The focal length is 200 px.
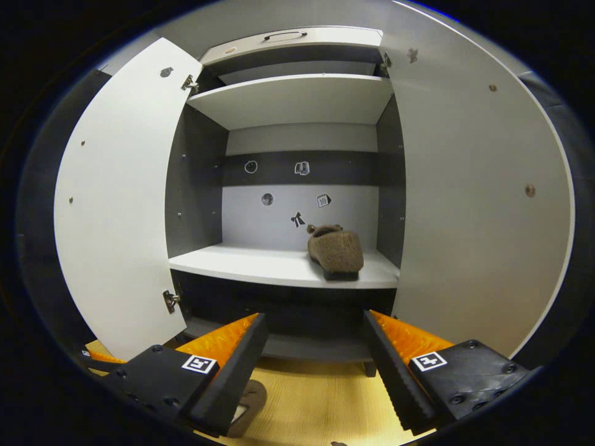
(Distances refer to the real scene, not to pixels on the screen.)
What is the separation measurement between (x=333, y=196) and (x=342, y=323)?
1.290 ft

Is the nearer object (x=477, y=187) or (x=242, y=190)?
(x=477, y=187)

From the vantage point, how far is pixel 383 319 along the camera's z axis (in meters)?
0.116

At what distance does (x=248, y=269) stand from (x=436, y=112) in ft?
1.347

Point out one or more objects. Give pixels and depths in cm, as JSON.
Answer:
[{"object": "cabinet", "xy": [286, 99], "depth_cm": 42.0}]

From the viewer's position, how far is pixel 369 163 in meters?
0.538

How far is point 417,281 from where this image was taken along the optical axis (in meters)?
0.218

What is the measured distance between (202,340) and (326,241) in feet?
0.746

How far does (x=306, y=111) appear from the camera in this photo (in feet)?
1.593

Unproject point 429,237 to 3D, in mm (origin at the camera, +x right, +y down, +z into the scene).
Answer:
(162, 20, 204)

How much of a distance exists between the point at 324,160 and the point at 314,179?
0.243 ft

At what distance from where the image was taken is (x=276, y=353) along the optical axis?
1.029ft

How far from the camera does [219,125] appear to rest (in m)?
0.549

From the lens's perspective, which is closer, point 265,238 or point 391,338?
point 391,338

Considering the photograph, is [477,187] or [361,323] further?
[361,323]

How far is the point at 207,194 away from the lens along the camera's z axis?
1.762ft

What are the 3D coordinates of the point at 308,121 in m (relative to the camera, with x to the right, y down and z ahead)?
(0.028, -0.369, 0.554)

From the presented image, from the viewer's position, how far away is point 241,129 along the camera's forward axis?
605 millimetres
